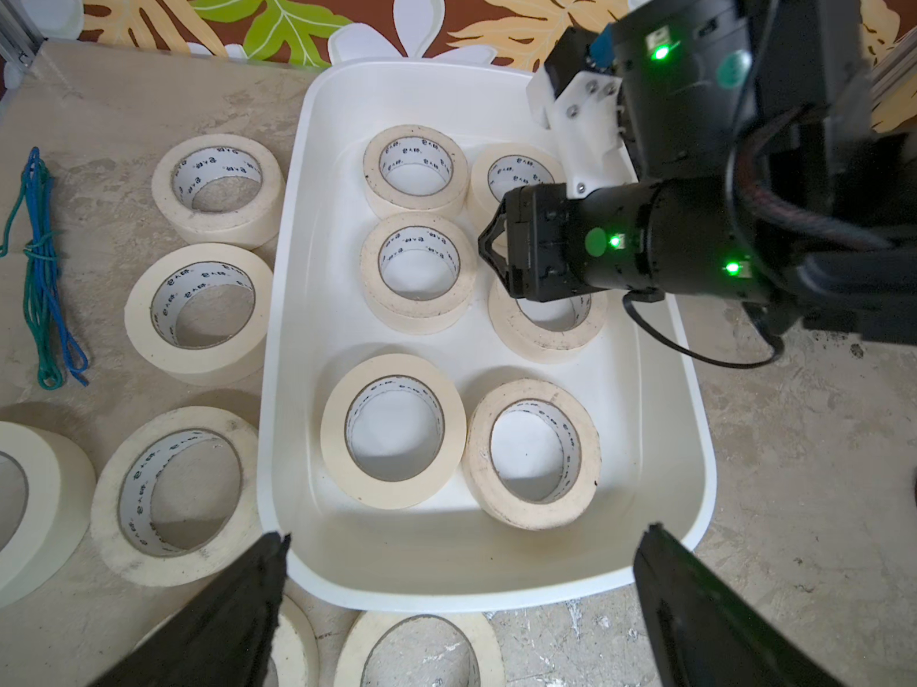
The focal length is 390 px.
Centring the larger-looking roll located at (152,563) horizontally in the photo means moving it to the right.
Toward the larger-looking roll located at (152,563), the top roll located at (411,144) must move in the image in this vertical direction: down.
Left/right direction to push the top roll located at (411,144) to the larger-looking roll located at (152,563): left.
